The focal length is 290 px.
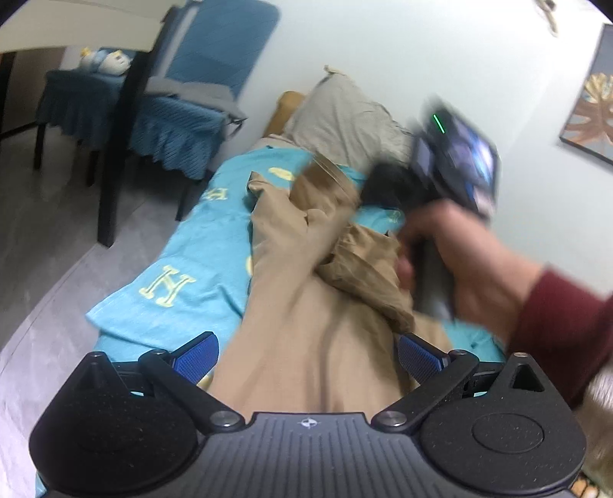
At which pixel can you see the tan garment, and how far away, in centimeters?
(303,307), 30.2 centimeters

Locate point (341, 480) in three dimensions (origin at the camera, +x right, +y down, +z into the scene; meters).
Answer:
(0.006, 0.039, 0.041)

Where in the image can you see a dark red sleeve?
(563,322)

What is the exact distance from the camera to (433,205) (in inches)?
8.84

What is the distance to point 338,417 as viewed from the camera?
6.1 centimetres

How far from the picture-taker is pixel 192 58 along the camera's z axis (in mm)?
886

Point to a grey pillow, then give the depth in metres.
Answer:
[345, 115], 0.931 metres

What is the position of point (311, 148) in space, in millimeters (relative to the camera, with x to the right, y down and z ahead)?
(8, -424, 961)

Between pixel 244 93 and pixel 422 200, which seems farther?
pixel 244 93

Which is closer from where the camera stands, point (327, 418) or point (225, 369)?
point (327, 418)

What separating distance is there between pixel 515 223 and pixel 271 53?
1308mm

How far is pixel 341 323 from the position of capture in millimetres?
312

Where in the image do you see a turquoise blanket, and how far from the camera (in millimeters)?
(199, 245), 324 millimeters

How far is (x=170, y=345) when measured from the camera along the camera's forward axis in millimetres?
200

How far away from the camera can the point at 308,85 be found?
40.73 inches

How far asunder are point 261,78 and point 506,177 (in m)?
1.26

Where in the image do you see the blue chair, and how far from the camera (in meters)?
[214, 48], 0.881 meters

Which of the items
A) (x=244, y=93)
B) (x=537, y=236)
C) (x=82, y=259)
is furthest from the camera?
(x=244, y=93)

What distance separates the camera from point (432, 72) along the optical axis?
97.7cm

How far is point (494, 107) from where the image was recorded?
1.03 meters

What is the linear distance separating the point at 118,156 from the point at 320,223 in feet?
1.85

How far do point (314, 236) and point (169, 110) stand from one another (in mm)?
701
